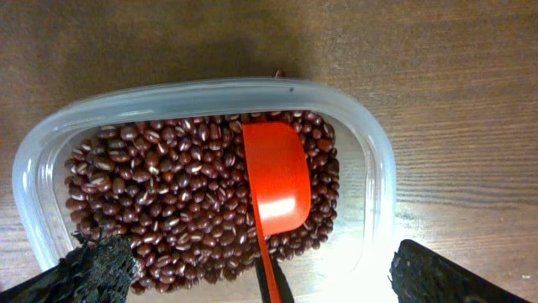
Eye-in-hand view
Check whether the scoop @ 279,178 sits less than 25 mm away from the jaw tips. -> no
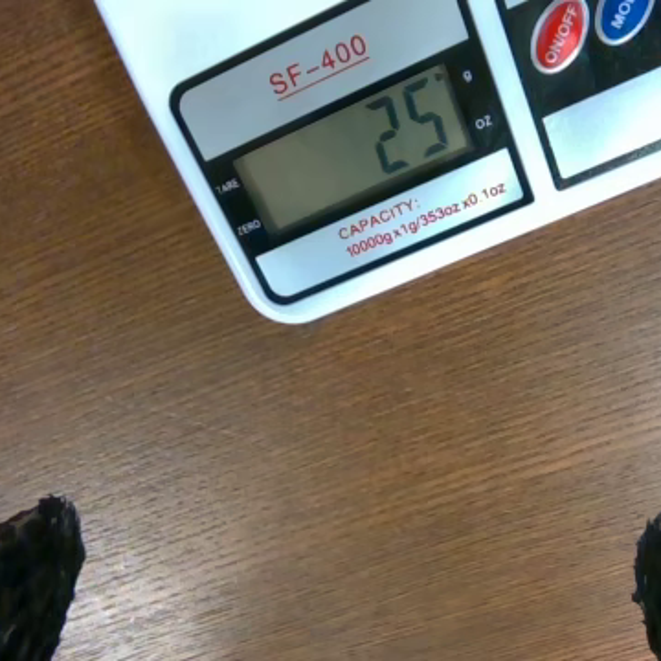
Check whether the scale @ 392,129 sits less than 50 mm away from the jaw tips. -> no
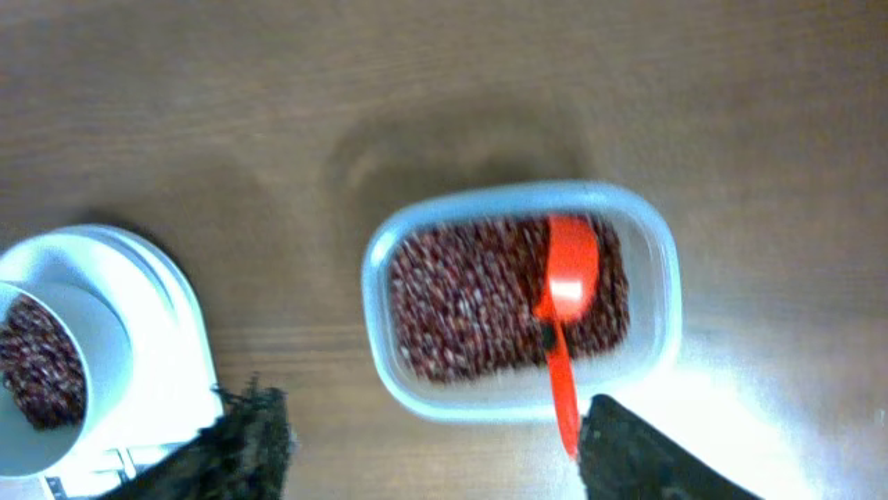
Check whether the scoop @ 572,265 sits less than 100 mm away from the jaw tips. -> no
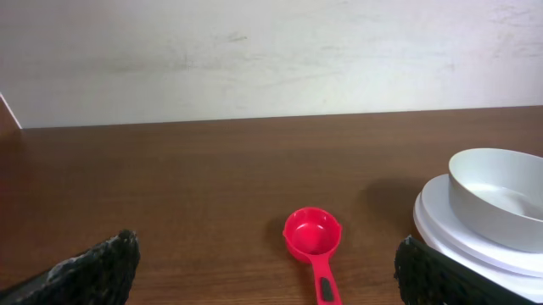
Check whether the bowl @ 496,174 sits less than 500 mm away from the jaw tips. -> yes
